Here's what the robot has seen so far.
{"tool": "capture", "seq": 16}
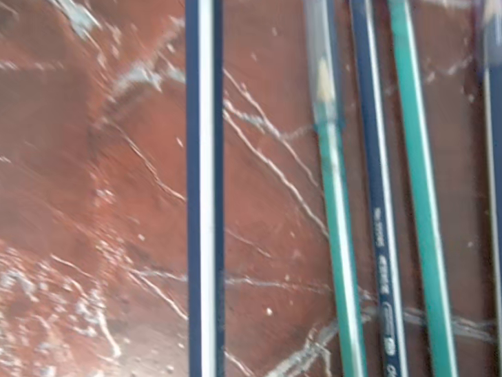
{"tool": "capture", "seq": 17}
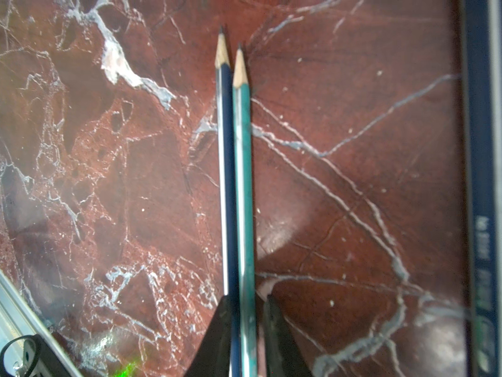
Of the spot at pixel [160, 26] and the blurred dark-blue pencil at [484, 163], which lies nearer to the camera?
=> The blurred dark-blue pencil at [484, 163]
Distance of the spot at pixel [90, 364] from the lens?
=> 7.1 inches
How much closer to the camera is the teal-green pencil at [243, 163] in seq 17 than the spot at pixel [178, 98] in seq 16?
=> 3.0 inches
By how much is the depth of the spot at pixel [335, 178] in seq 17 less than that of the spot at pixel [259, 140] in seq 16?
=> 3.3 inches
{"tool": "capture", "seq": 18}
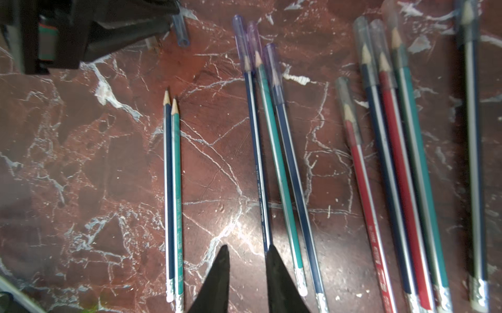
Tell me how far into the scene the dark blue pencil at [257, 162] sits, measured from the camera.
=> 5.6 inches
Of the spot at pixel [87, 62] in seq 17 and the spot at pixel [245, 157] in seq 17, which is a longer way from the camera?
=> The spot at pixel [87, 62] in seq 17
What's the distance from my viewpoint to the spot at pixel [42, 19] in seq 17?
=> 6.2 inches
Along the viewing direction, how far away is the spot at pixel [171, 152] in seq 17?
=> 4.5 inches
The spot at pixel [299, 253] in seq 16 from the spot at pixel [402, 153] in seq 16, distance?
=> 1.8 inches
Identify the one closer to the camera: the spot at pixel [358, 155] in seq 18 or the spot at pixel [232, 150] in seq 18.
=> The spot at pixel [358, 155] in seq 18
